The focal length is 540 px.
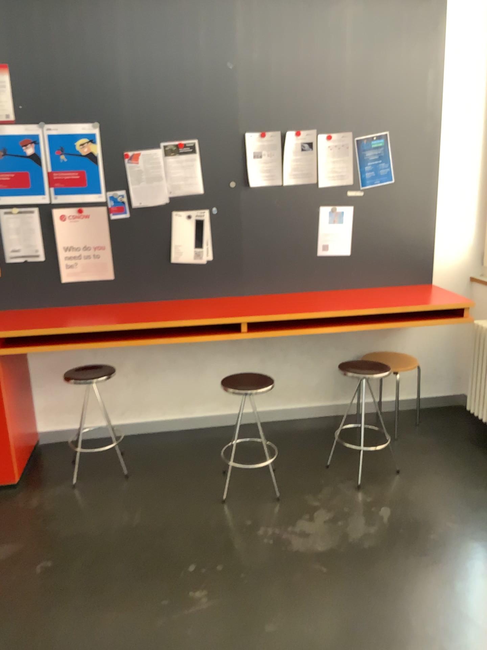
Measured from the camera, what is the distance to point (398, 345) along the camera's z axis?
148 inches

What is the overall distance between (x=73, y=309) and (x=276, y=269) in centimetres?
124

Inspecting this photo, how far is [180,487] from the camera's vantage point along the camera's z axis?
2922 millimetres

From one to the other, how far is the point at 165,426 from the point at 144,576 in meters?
1.39

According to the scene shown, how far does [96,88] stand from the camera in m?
3.00

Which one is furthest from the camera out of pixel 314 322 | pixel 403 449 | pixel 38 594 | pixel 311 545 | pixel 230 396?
pixel 230 396

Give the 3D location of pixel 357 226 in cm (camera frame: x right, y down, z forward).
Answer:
(72, -57, 339)

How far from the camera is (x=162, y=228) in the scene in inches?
127

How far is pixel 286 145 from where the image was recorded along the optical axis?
3.21m

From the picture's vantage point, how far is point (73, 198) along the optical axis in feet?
10.2

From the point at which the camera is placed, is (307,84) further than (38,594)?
Yes

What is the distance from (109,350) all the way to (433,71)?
2.56 meters

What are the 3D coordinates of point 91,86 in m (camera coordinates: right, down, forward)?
(-0.83, -1.28, 2.99)

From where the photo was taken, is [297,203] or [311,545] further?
[297,203]

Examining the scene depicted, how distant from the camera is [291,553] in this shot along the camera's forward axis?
2369 mm

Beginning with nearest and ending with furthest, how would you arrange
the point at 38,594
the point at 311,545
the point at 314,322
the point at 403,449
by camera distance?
1. the point at 38,594
2. the point at 311,545
3. the point at 314,322
4. the point at 403,449

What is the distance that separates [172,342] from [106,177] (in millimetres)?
1043

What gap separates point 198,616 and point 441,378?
8.10 feet

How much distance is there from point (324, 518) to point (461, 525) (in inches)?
24.8

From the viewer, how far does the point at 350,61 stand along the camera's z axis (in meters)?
3.16

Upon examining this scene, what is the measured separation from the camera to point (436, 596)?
2.10m

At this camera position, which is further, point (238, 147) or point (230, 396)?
point (230, 396)

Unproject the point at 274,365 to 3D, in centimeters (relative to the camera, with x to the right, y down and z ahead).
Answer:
(21, 32, 362)
